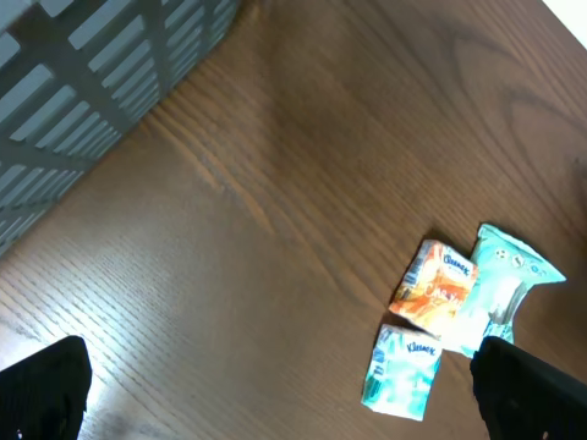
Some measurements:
Determine if the end effector, advanced 3 cm along its pointing direction, would still be short of the grey basket at column 4, row 135. Format: JSON

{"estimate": true}

Tell me how far the end effector's fingertips are from the green packet at column 406, row 350. Give it in centimeters. Format: JSON

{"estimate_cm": 28.1}

Would the gripper have to move left or right to meet the grey basket at column 4, row 135? Format: JSON

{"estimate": "left"}

Compute the up-down displacement of the grey basket at column 4, row 135 from the gripper's pointing axis in the gripper frame. Give it in centimeters. Format: JSON Use signs: + is up.

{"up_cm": 4.0}

